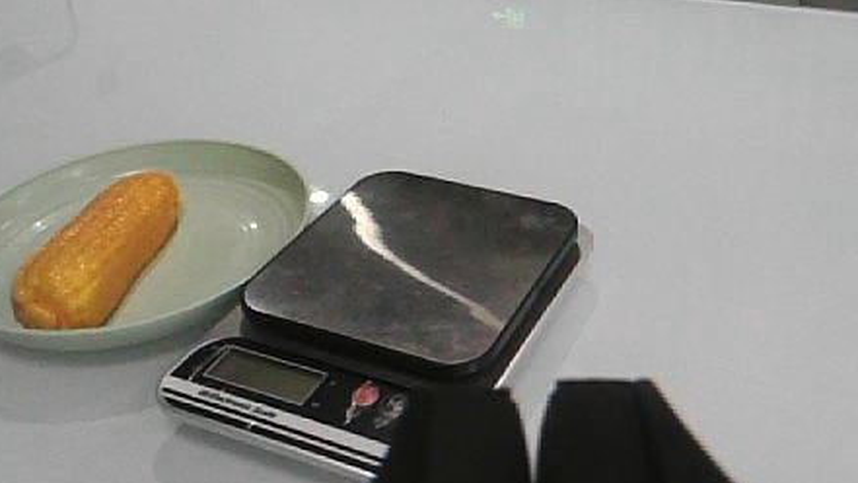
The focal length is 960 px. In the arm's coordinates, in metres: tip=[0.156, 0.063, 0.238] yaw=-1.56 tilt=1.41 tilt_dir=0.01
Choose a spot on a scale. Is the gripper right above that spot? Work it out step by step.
Scale: pixel (413, 289)
Spot straight below the gripper: (534, 456)
Offset right in the image ~ -0.061 m
Offset up in the image ~ 0.295 m
Image right, in the arm's axes = (cos(yaw), sin(yaw)) = (cos(-1.56), sin(-1.56)) = (0.011, -1.000)
Image up, in the arm's axes = (-sin(yaw), cos(yaw)) = (1.000, 0.011)
Move = offset right * image right + offset up * image up = -0.061 * (0.011, -1.000) + 0.295 * (1.000, 0.011) = (0.294, 0.064) m
Target = tip + move = (0.156, 0.063) + (0.294, 0.064) = (0.450, 0.127) m
Length of the move = sqrt(0.294**2 + 0.064**2) = 0.301 m
Lined up (within 0.02 m)? 0.301 >= 0.02, so no
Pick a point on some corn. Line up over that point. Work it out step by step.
Corn: pixel (72, 283)
Spot straight below the gripper: (534, 456)
Offset right in the image ~ -0.230 m
Offset up in the image ~ 0.308 m
Image right, in the arm's axes = (cos(yaw), sin(yaw)) = (cos(-1.56), sin(-1.56)) = (0.011, -1.000)
Image up, in the arm's axes = (-sin(yaw), cos(yaw)) = (1.000, 0.011)
Move = offset right * image right + offset up * image up = -0.230 * (0.011, -1.000) + 0.308 * (1.000, 0.011) = (0.305, 0.233) m
Target = tip + move = (0.156, 0.063) + (0.305, 0.233) = (0.461, 0.296) m
Length of the move = sqrt(0.305**2 + 0.233**2) = 0.384 m
Lined up before the move (within 0.02 m)? 0.384 >= 0.02, so no
